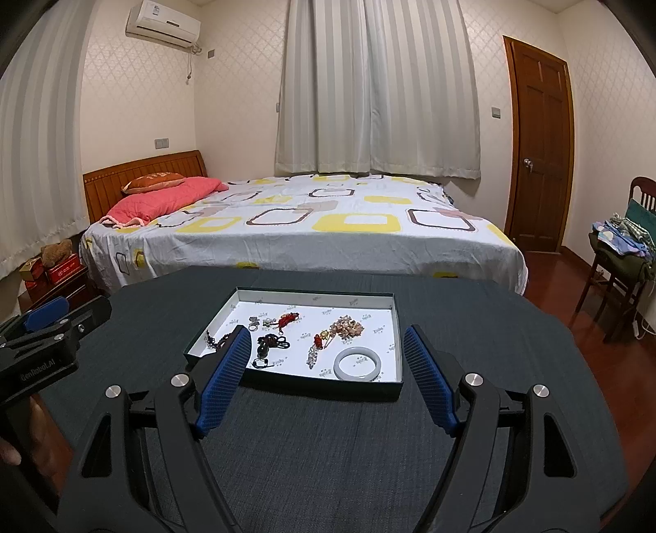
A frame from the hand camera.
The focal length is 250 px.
[request] From where this photo was taken, how far away is the dark worktop at (328,430)?
[reply] 259 millimeters
[request] From where this photo was taken, how far away is the spot at pixel (531,261)?
[reply] 1705 millimeters
[request] From where this photo was taken, how far away is the shallow tray at (395,328)?
[reply] 403 millimeters
[request] From where this photo was taken, how far away is the spot at pixel (408,239)?
[reply] 634 millimeters
[request] From where this photo was taken, how far away is the spot at pixel (379,282)?
[reply] 605 millimeters
[request] From where this photo was taken, how far away is the spot at pixel (177,335)?
[reply] 421 millimeters
[request] How far apart are the shallow tray at (395,328) and the spot at pixel (531,261) in real space, point to point?
[reply] 2142 millimeters
